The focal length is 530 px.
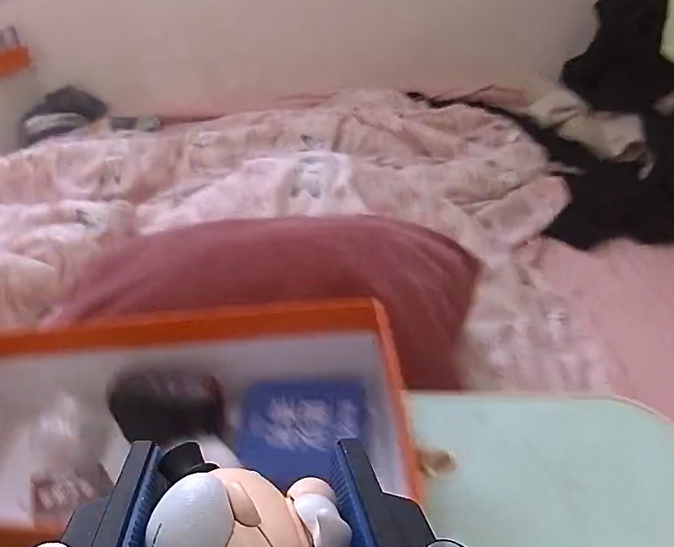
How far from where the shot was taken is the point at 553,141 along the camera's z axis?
104.3 centimetres

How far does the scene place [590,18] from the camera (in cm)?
111.9

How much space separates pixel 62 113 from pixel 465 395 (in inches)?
55.92

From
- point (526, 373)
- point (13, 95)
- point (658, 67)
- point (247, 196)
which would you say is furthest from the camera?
point (13, 95)

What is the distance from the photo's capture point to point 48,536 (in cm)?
15.1

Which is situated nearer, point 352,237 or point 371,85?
point 352,237

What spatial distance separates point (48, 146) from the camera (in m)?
0.88

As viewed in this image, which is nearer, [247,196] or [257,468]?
[257,468]

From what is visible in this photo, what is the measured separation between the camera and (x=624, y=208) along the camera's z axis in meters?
0.83

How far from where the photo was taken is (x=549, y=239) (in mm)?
786

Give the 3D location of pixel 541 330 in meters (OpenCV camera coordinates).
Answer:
(0.247, 0.063, 0.595)

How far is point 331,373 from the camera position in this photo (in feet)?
0.92

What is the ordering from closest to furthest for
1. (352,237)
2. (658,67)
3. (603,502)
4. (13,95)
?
(603,502) → (352,237) → (658,67) → (13,95)

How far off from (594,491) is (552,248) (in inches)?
23.17

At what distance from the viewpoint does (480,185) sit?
839 millimetres

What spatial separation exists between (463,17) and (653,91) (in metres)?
0.50

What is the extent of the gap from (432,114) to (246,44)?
0.56 m

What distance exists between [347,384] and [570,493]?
0.13 meters

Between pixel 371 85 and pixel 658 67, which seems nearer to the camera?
pixel 658 67

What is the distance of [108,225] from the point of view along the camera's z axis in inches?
26.87

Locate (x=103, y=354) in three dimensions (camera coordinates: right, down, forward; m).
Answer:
(-0.126, 0.043, 0.264)

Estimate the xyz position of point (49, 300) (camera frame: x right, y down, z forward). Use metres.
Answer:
(-0.360, 0.030, 0.593)

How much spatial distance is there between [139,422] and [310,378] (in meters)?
0.09
